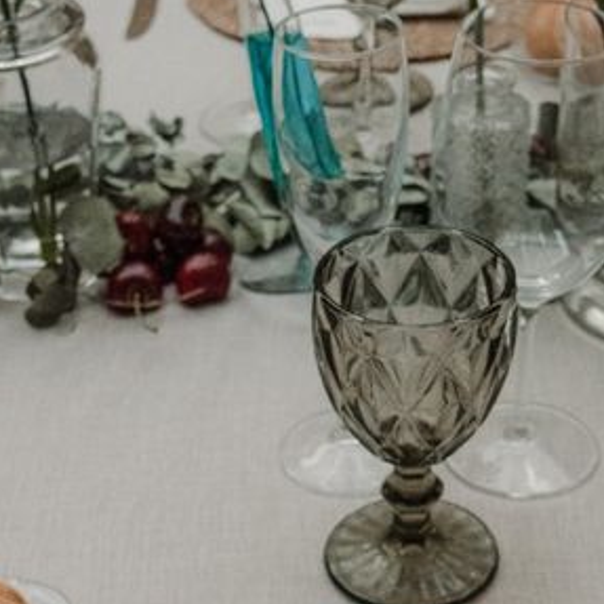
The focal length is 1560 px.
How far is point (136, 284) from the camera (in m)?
0.820
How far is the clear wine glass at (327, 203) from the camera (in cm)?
74.4
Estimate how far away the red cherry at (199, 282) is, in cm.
82.6
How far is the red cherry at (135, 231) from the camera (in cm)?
84.2
